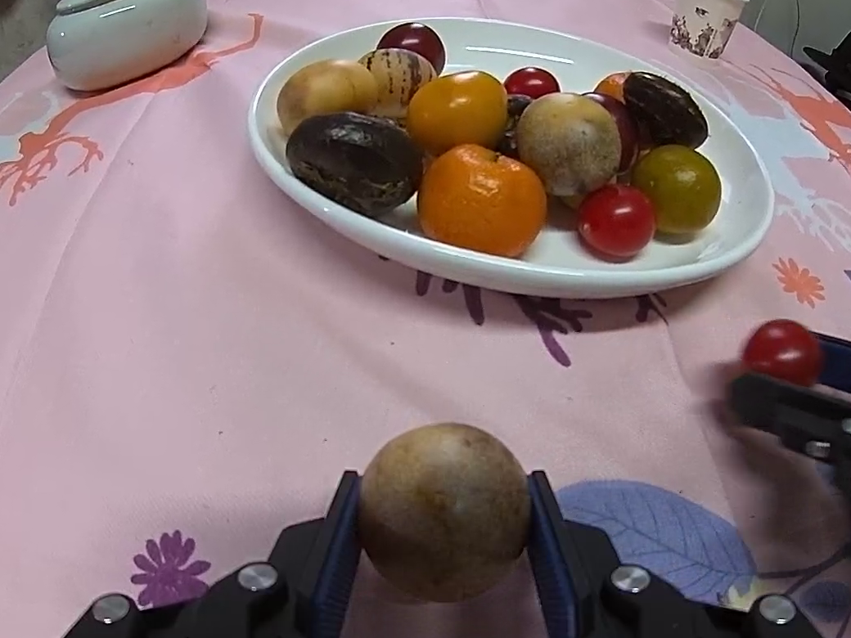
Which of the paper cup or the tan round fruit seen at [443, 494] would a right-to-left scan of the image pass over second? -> the tan round fruit
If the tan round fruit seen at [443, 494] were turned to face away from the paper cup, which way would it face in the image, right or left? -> left
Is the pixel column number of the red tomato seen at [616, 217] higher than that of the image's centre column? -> yes
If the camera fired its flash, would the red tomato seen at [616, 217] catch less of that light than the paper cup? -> no
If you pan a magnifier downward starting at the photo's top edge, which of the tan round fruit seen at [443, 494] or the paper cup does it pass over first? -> the paper cup
